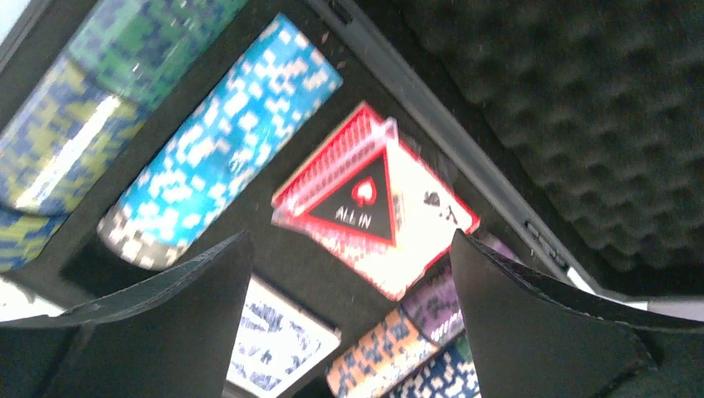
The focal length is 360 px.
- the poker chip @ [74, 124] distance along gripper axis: 3 cm
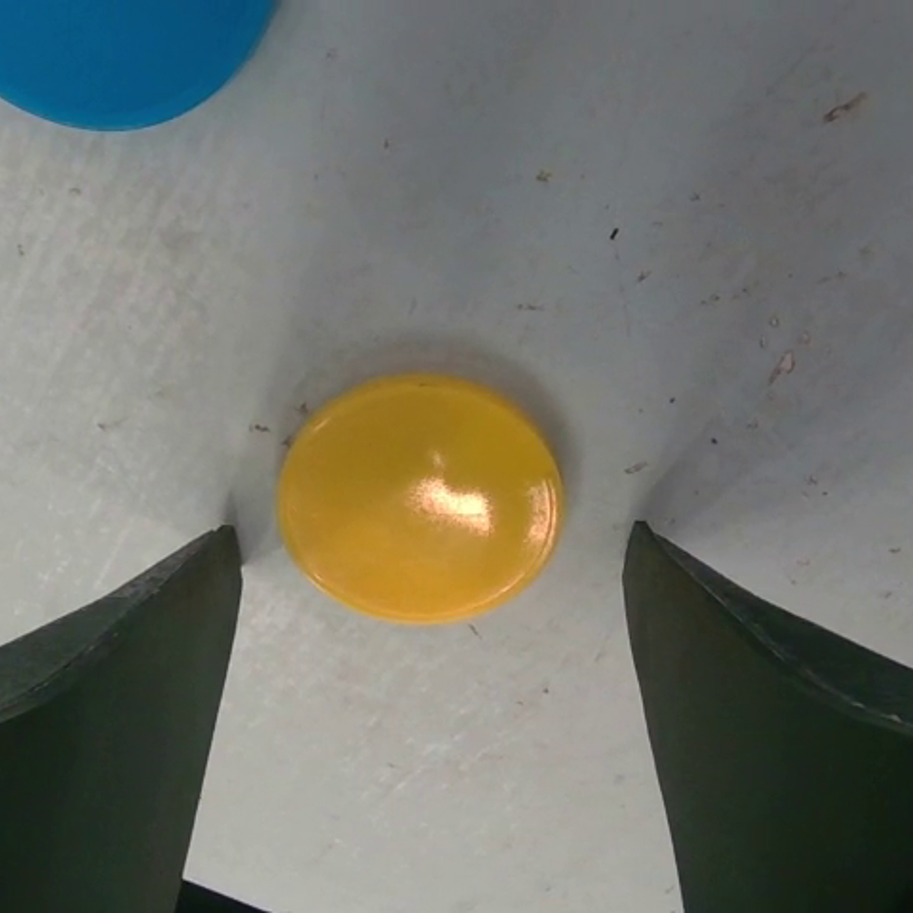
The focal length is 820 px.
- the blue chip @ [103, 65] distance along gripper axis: 3 cm
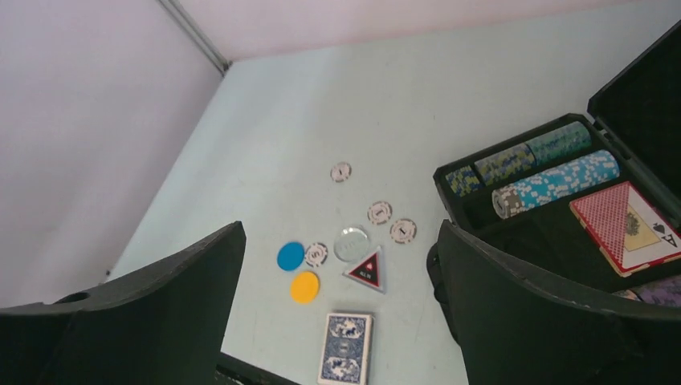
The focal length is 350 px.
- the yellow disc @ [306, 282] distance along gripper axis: 15 cm
